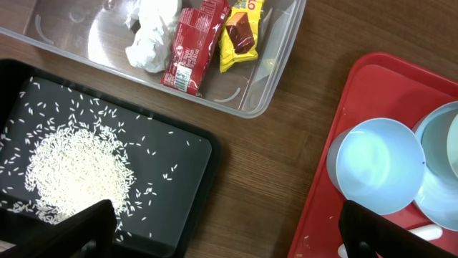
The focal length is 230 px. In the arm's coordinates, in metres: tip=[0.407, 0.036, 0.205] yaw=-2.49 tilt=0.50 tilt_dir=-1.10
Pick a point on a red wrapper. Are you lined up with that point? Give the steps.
Red wrapper: at (201, 24)
Spot straight below the gripper: (212, 161)
Error right in the picture ≈ -0.016 m
Error up in the picture ≈ 0.157 m
Picture right, in the arm's axes = (cos(yaw), sin(yaw)) = (cos(-2.49), sin(-2.49)) = (-0.795, -0.606)
Picture up, in the arm's axes = (-sin(yaw), cos(yaw)) = (0.606, -0.795)
Move = error right · picture right + error up · picture up = -0.016 · (-0.795, -0.606) + 0.157 · (0.606, -0.795) = (0.108, -0.115) m
Target = tip + move = (0.407, 0.036) + (0.108, -0.115) = (0.515, -0.079) m
Distance to move = √(0.108² + (-0.115)²) = 0.158 m
Lined up (within 0.02 m)? 0.158 ≥ 0.02, so no
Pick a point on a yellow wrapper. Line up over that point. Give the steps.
Yellow wrapper: at (240, 29)
Spot straight below the gripper: (212, 161)
Error right in the picture ≈ 0.029 m
Error up in the picture ≈ 0.155 m
Picture right, in the arm's axes = (cos(yaw), sin(yaw)) = (cos(-2.49), sin(-2.49)) = (-0.795, -0.606)
Picture up, in the arm's axes = (-sin(yaw), cos(yaw)) = (0.606, -0.795)
Move = error right · picture right + error up · picture up = 0.029 · (-0.795, -0.606) + 0.155 · (0.606, -0.795) = (0.071, -0.141) m
Target = tip + move = (0.407, 0.036) + (0.071, -0.141) = (0.478, -0.105) m
Distance to move = √(0.071² + (-0.141)²) = 0.158 m
Already lined up (within 0.02 m)? 0.158 ≥ 0.02, so no
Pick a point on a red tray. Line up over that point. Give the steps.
Red tray: at (395, 90)
Spot straight below the gripper: (212, 161)
Error right in the picture ≈ 0.264 m
Error up in the picture ≈ 0.103 m
Picture right, in the arm's axes = (cos(yaw), sin(yaw)) = (cos(-2.49), sin(-2.49)) = (-0.795, -0.606)
Picture up, in the arm's axes = (-sin(yaw), cos(yaw)) = (0.606, -0.795)
Move = error right · picture right + error up · picture up = 0.264 · (-0.795, -0.606) + 0.103 · (0.606, -0.795) = (-0.147, -0.242) m
Target = tip + move = (0.407, 0.036) + (-0.147, -0.242) = (0.260, -0.206) m
Distance to move = √((-0.147)² + (-0.242)²) = 0.283 m
Already lined up (within 0.02 m)? 0.283 ≥ 0.02, so no
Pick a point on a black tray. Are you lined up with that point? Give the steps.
Black tray: at (174, 211)
Spot straight below the gripper: (212, 161)
Error right in the picture ≈ -0.048 m
Error up in the picture ≈ -0.065 m
Picture right, in the arm's axes = (cos(yaw), sin(yaw)) = (cos(-2.49), sin(-2.49)) = (-0.795, -0.606)
Picture up, in the arm's axes = (-sin(yaw), cos(yaw)) = (0.606, -0.795)
Move = error right · picture right + error up · picture up = -0.048 · (-0.795, -0.606) + (-0.065) · (0.606, -0.795) = (-0.001, 0.081) m
Target = tip + move = (0.407, 0.036) + (-0.001, 0.081) = (0.406, 0.117) m
Distance to move = √((-0.001)² + 0.081²) = 0.081 m
Lined up (within 0.02 m)? 0.081 ≥ 0.02, so no
